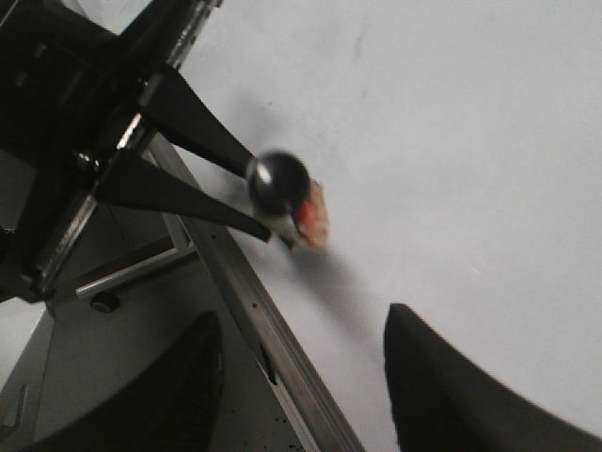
point (427, 394) distance from lens: 84 mm
lens-to-point (459, 361) distance: 85 mm
camera proximity point (334, 225) vs point (182, 298): point (334, 225)
point (5, 53) distance from viewpoint: 166 mm
point (459, 361) → point (3, 75) length: 178 mm
range to point (3, 75): 168 mm
